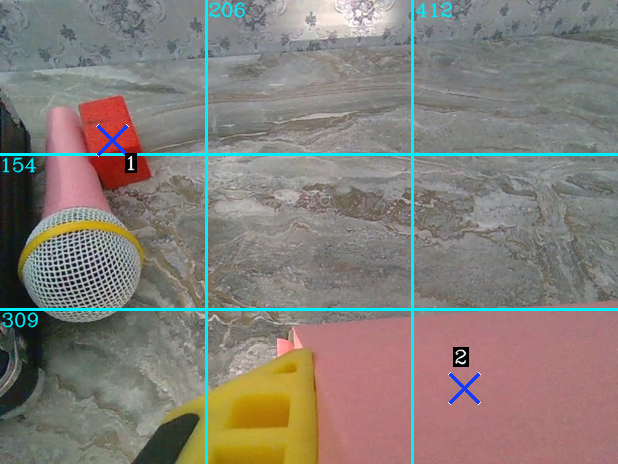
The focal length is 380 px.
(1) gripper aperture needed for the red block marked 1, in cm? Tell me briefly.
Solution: Looks like 3.0cm.
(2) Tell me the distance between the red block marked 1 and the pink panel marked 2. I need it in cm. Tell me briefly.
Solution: Around 24.5cm.
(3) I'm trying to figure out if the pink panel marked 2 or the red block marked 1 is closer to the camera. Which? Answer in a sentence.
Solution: It looks like the pink panel is nearer.
